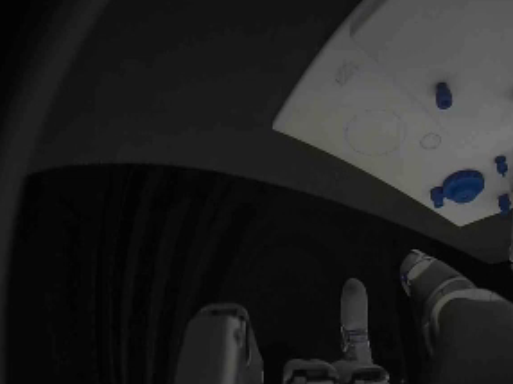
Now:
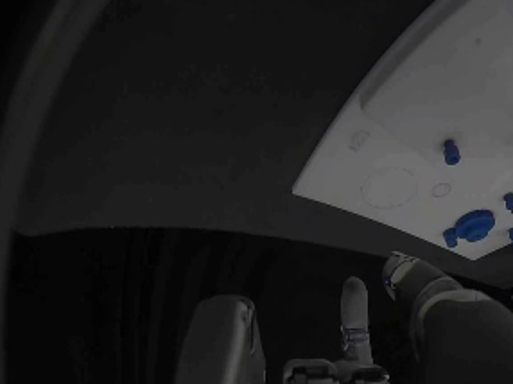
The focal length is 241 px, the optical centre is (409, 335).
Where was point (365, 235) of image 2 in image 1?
[347, 185]
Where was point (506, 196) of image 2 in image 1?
[498, 158]
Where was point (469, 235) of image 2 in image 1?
[456, 197]
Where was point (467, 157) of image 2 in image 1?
[459, 104]
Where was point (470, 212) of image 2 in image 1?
[459, 171]
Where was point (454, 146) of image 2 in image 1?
[447, 89]
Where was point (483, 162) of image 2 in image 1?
[476, 114]
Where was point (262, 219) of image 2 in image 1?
[240, 158]
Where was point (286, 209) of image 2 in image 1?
[265, 146]
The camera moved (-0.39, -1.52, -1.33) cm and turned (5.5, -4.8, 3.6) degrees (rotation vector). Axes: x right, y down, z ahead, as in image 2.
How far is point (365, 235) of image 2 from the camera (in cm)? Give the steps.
Same point in image 1: (347, 185)
Lens distortion: too large to triangulate
Depth by eye: about 33.9 cm
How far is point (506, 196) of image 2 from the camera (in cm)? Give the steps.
Same point in image 1: (498, 158)
Lens distortion: too large to triangulate
Depth by eye: about 28.5 cm
